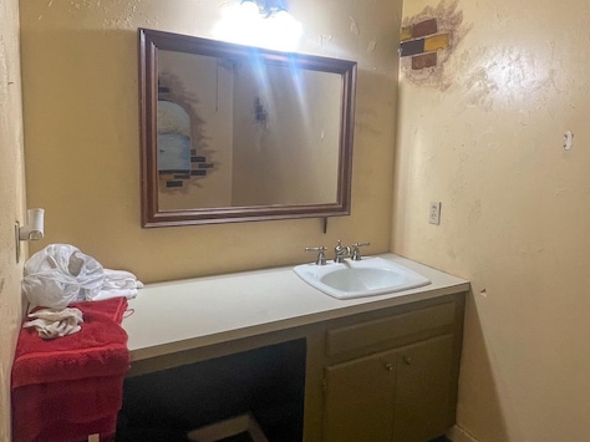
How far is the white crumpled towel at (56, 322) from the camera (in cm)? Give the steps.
Edge pixels: (23, 325), (82, 322)
Real span ≈ 17.2 cm
Span in the image = √((82 − 23)² + (325 − 322)²) = 59 px
Focal length ≈ 430 px
Distance from the camera = focal length × real span ÷ span in the image = 430 × 17.2 ÷ 59 = 125.4 cm
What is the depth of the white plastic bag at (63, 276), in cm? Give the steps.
Edge pixels: (22, 275), (104, 275)
Real span ≈ 26.0 cm
Span in the image = 104 − 22 = 82 px
Distance from the camera = focal length × real span ÷ span in the image = 430 × 26.0 ÷ 82 = 136.3 cm
